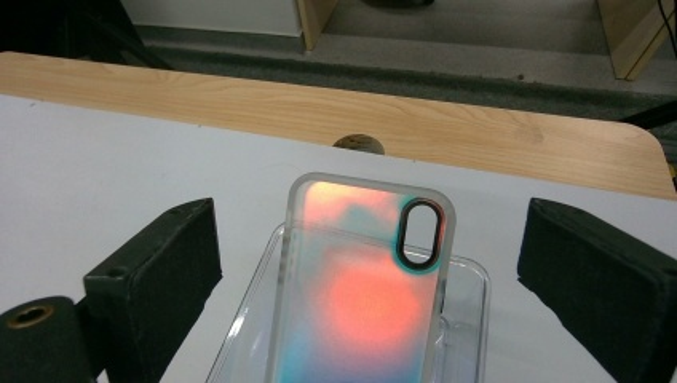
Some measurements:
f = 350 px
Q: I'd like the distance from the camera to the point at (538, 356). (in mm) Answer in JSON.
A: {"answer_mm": 188}
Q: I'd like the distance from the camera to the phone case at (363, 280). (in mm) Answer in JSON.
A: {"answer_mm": 150}
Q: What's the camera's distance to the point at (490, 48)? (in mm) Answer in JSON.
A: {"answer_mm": 1354}
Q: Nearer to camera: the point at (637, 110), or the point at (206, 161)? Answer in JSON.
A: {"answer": "point at (206, 161)"}
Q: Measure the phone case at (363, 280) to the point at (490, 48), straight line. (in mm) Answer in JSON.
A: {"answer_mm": 1468}
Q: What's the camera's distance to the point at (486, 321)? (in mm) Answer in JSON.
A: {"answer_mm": 201}
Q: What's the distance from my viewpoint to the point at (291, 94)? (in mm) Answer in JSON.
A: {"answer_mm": 371}
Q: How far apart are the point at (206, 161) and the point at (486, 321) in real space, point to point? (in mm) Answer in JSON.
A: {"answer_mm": 243}
